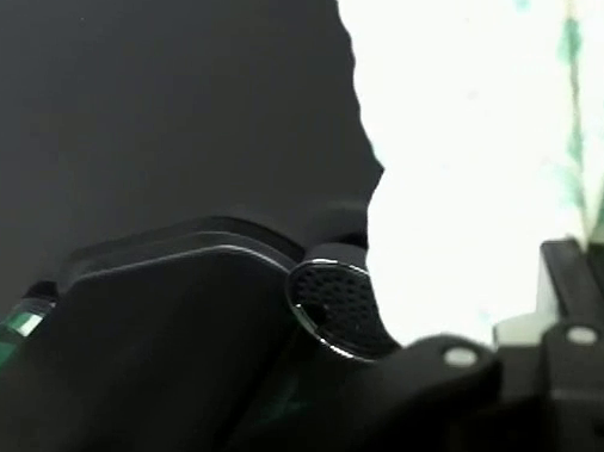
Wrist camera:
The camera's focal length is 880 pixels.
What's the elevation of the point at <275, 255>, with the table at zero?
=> It's 1.7cm up.
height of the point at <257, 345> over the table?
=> Its height is 7.3cm.
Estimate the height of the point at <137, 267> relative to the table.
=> It's 1.9cm up.
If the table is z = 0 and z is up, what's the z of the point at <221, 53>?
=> Its height is 0.0cm.
